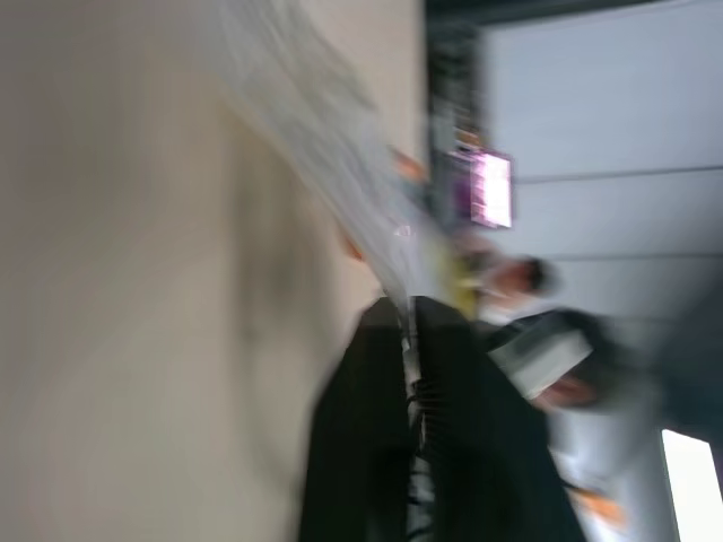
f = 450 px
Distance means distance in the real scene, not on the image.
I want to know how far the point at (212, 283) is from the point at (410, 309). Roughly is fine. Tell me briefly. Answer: ~4in
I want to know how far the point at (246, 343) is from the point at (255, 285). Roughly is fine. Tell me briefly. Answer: ~1in
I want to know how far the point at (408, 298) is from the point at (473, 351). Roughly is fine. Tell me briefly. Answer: ~1in
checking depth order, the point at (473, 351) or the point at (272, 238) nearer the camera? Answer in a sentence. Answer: It looks like the point at (473, 351) is nearer.
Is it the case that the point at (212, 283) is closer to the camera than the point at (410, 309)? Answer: Nope
